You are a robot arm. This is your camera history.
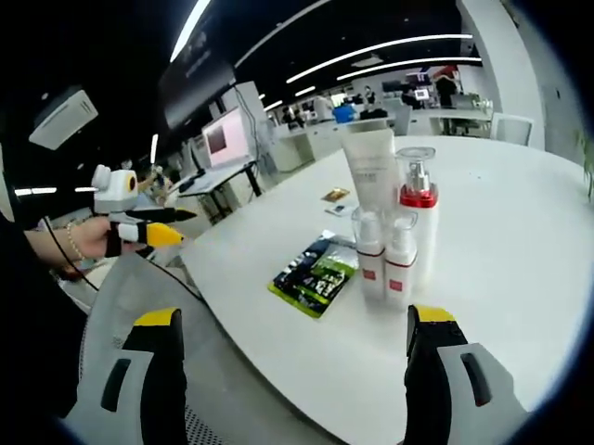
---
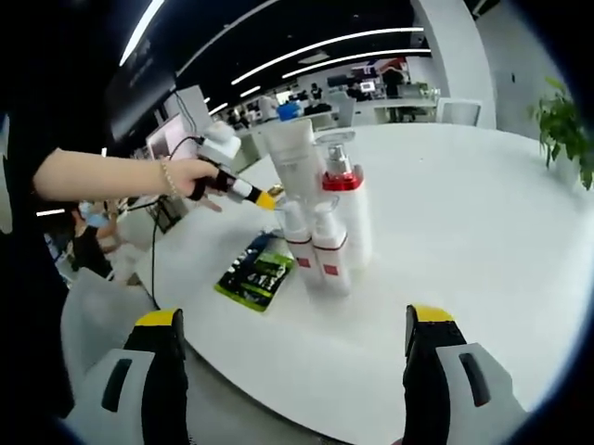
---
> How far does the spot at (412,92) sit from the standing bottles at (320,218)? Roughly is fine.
3.92 m
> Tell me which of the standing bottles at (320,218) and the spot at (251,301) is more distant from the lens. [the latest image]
the spot at (251,301)
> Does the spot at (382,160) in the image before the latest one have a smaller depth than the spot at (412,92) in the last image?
yes
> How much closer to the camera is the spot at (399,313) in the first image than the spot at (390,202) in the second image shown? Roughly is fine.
0.15 m
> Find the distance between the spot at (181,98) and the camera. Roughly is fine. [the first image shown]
0.67 m
